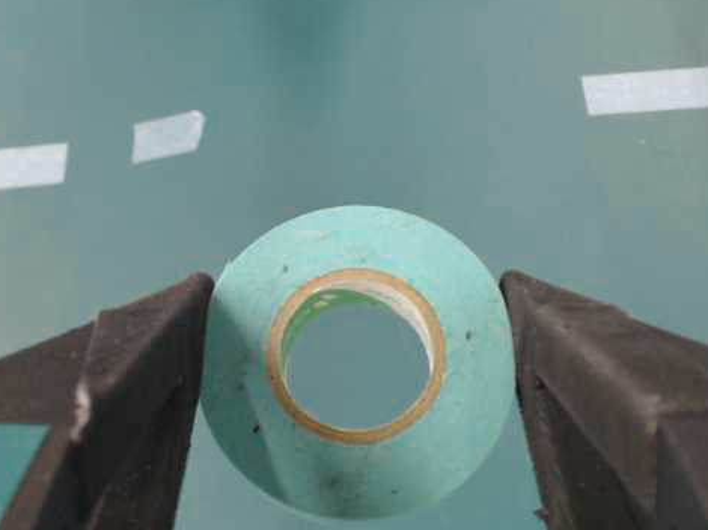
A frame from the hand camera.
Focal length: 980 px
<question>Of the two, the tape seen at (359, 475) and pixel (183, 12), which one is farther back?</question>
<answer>My answer is pixel (183, 12).</answer>
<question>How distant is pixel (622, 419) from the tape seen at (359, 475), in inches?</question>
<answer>I'd say 2.3in.</answer>
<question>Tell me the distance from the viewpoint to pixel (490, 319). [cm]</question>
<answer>15.9cm or so.</answer>
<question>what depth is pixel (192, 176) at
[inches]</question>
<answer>It's about 14.0in away.</answer>
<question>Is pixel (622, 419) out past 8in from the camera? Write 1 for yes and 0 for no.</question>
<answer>0</answer>
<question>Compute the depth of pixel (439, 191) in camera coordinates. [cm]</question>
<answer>Somewhere near 34.4cm.</answer>
